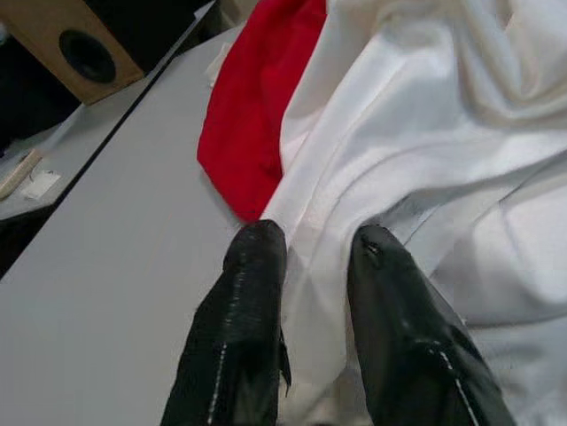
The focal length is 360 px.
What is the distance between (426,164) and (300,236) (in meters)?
0.043

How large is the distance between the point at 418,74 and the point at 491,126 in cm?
2.9

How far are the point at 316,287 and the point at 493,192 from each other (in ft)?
0.201

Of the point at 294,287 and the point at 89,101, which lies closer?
the point at 294,287

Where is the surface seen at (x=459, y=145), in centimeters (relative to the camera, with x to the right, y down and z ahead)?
(5.4, -2.2, 11.3)

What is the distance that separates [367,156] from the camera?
4.21 inches

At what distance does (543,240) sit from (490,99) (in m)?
0.045

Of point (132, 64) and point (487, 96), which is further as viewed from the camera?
point (132, 64)

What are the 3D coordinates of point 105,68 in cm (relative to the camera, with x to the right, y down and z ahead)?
(-35.7, -29.4, 71.3)

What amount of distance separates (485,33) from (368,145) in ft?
0.156

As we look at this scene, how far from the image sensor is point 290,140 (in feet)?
0.540

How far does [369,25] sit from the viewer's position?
134 mm

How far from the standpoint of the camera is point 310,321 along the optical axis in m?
0.099

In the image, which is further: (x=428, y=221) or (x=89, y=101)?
(x=89, y=101)

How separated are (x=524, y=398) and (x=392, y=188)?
6.9 centimetres

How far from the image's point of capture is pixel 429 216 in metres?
0.109

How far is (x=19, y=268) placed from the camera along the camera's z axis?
1.341ft

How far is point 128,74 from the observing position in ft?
2.319

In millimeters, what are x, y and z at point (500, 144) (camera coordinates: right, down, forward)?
(66, -22, 111)

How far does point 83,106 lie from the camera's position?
2.718ft

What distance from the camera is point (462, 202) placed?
0.356ft
